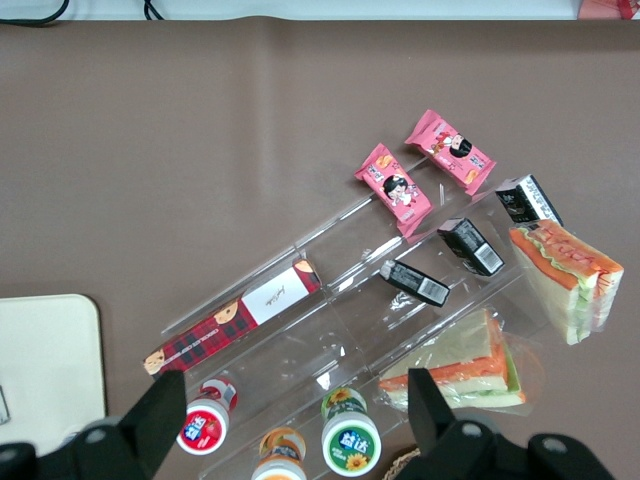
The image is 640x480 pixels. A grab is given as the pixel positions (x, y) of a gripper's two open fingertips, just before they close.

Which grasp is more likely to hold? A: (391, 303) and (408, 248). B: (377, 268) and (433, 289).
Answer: A

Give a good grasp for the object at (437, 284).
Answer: [[400, 300], [419, 262]]

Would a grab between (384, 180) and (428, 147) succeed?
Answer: No

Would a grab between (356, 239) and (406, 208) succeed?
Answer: No

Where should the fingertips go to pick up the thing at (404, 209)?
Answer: [[368, 209], [415, 173]]

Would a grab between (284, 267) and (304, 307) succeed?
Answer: No

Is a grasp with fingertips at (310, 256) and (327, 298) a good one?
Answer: No

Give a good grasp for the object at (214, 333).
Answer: [[222, 296], [249, 338]]

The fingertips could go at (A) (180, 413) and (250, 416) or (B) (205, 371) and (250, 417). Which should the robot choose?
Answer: A

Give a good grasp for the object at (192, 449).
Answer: [[192, 406], [238, 430]]

